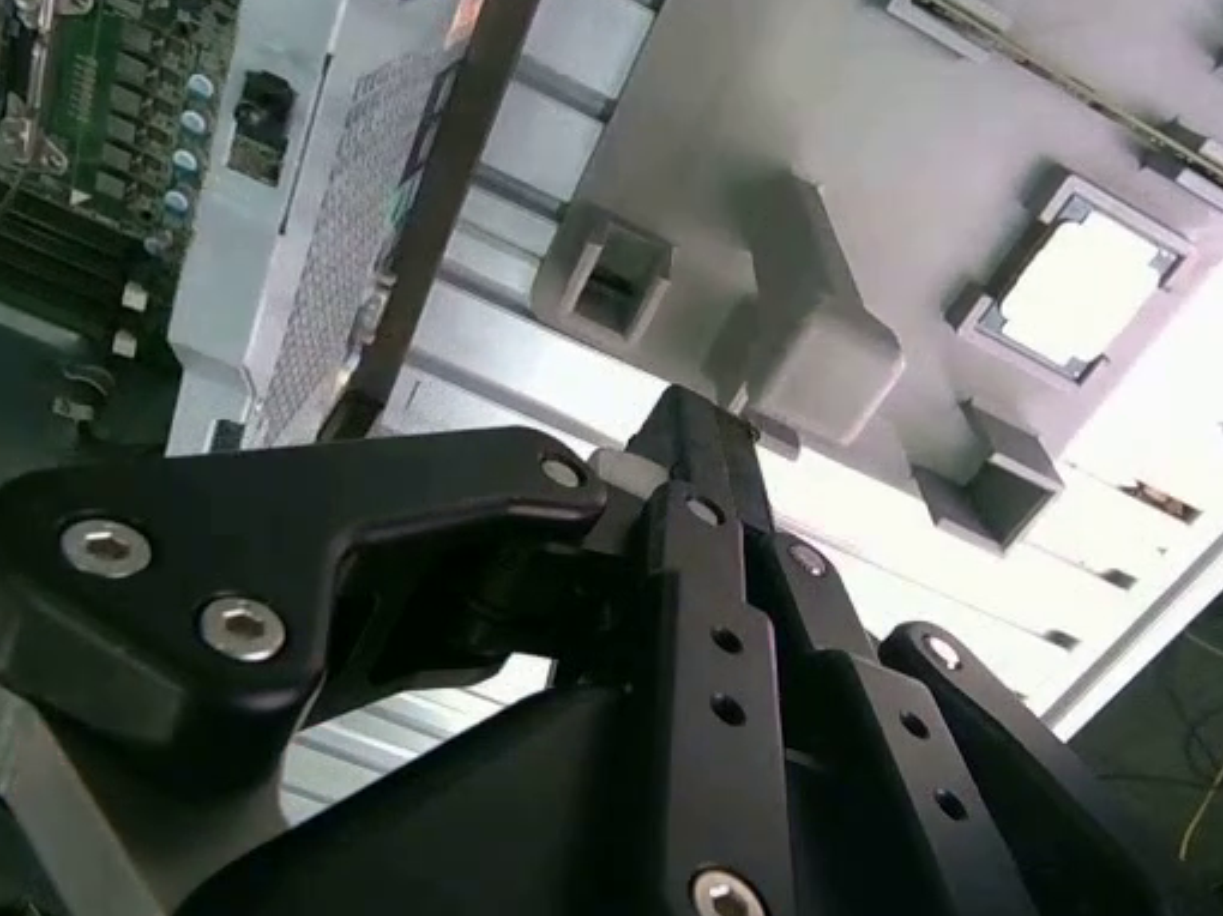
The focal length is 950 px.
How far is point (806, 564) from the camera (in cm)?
12.5
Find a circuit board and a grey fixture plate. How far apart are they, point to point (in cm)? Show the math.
Circuit board: pixel (44, 53), depth ~ 30.6 cm
Grey fixture plate: pixel (768, 70), depth ~ 31.4 cm
Offset in the image plane ~ 23.7 cm
Depth offset = 31.4 - 30.6 = 0.8 cm
Distance = sqrt(offset in the image plane**2 + depth offset**2) = sqrt(23.7**2 + 0.8**2) = 23.7 cm
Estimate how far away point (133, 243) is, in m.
0.341
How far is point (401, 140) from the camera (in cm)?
26.6
